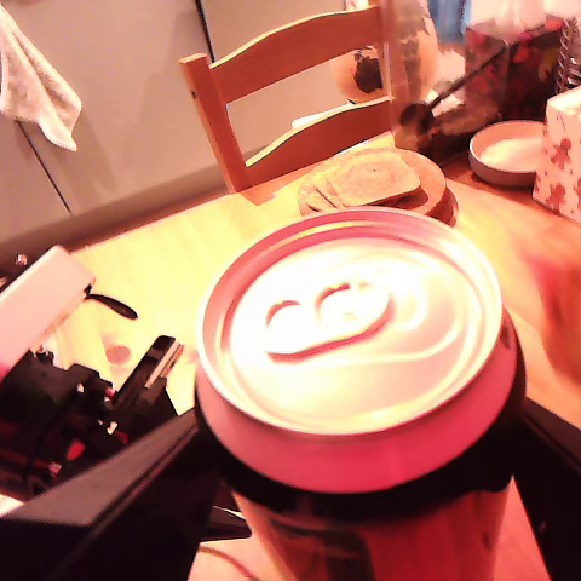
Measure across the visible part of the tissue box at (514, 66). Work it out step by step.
Real size ≈ 11.3 cm
Opposite edges: (514, 32), (514, 119)
Apparent size = 119 - 32 = 87 px
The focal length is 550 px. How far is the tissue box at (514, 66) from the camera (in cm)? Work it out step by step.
Distance = focal length × real size / apparent size = 550 × 11.3 / 87 = 71.4 cm
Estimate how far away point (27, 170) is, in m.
1.67
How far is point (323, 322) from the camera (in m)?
0.10
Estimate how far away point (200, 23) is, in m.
1.64
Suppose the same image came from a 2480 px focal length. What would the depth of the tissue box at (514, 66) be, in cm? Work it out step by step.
Distance = focal length × real size / apparent size = 2480 × 11.3 / 87 = 322.1 cm
